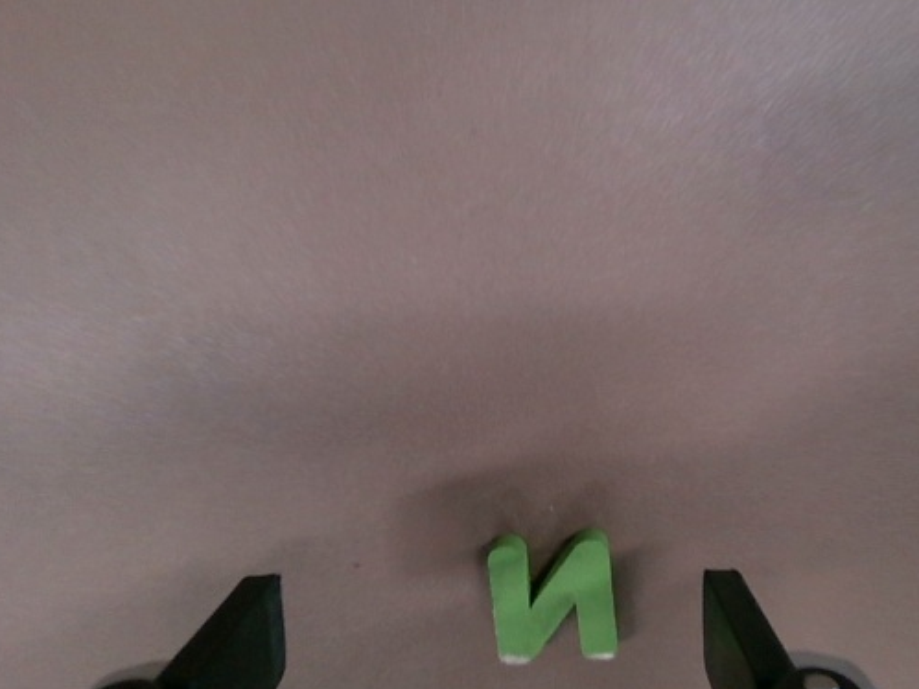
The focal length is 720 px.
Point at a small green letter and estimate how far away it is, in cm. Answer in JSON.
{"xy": [579, 581], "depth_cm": 17.1}
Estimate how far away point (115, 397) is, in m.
0.179
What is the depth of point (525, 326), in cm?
17.1
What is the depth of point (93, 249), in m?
0.174
